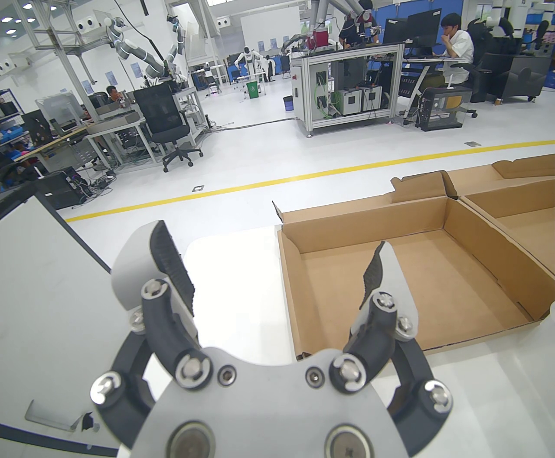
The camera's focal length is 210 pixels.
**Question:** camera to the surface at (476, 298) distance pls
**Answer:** approximately 0.28 m

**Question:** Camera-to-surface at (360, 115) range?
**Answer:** approximately 2.76 m

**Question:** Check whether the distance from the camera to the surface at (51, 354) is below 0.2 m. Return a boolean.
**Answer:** false

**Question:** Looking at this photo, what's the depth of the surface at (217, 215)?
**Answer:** approximately 1.84 m

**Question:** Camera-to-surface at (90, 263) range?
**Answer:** approximately 0.50 m

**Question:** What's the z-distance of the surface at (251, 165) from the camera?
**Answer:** approximately 2.52 m

